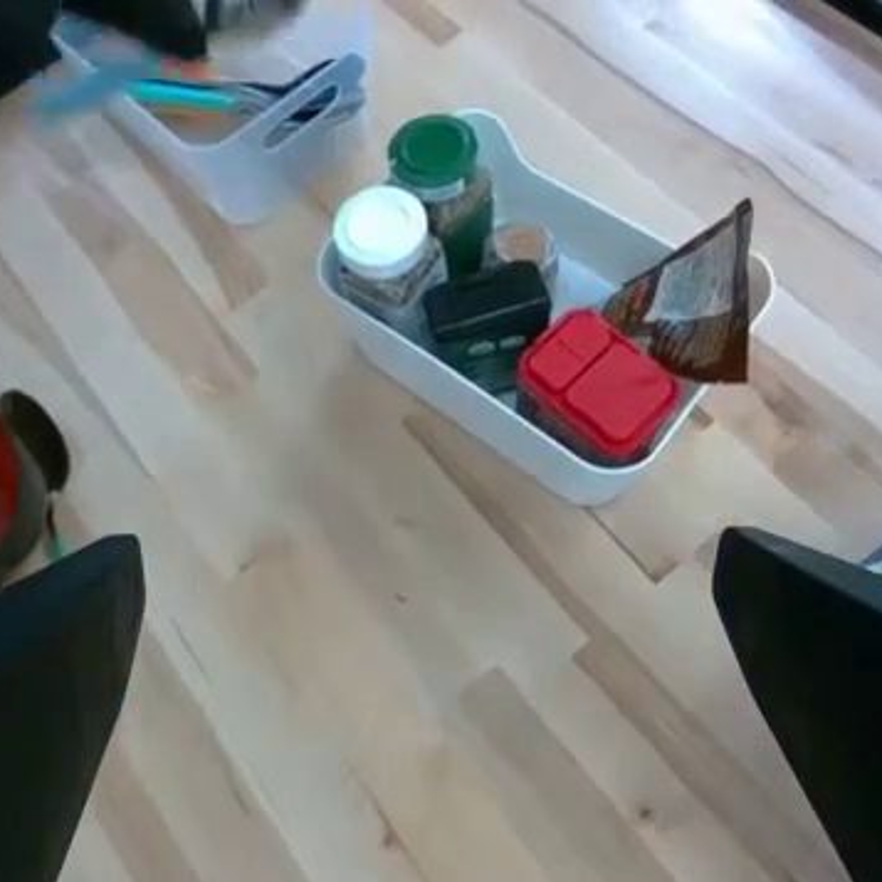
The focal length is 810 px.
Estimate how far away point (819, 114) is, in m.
0.50
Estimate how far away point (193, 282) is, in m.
0.52
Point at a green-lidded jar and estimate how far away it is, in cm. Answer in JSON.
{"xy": [433, 154], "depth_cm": 38.7}
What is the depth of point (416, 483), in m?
0.44
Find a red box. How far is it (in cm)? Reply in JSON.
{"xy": [599, 391], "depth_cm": 35.6}
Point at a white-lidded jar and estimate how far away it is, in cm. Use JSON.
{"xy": [379, 235], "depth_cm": 37.3}
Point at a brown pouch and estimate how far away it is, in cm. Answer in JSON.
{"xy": [693, 295], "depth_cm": 37.5}
